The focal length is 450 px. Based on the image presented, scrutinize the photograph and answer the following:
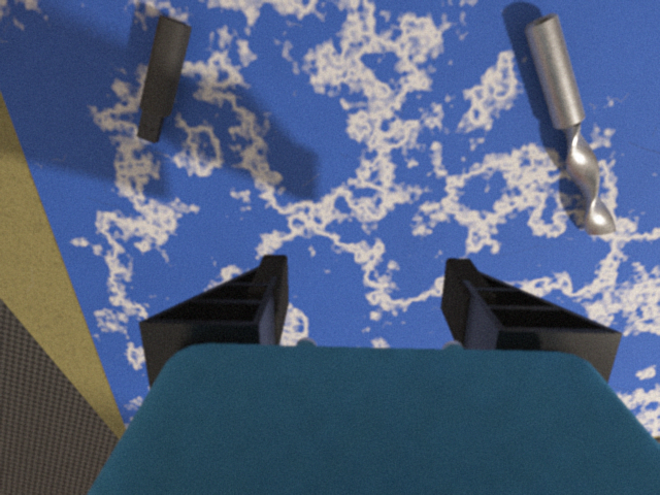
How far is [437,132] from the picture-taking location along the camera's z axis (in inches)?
7.65

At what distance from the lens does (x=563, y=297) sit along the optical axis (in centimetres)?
22.4

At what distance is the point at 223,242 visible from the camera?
0.712ft

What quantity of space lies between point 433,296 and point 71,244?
0.592 feet

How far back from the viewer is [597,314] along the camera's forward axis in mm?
227

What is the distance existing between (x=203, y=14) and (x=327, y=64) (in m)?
0.053

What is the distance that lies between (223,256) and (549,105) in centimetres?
15.9

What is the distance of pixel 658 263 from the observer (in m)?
0.215

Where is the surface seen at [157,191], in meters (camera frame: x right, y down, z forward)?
(-0.080, -0.026, 0.208)

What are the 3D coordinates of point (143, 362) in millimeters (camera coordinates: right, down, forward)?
(-102, 63, 246)

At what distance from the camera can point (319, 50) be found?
18.3 cm

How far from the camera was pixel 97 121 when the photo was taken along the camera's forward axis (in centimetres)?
19.6

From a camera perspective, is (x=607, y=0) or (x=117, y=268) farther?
(x=117, y=268)

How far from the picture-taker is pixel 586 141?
190 mm

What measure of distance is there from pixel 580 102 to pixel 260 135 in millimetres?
131

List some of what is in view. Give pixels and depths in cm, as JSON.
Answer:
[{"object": "plug", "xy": [162, 76], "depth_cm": 17.6}]
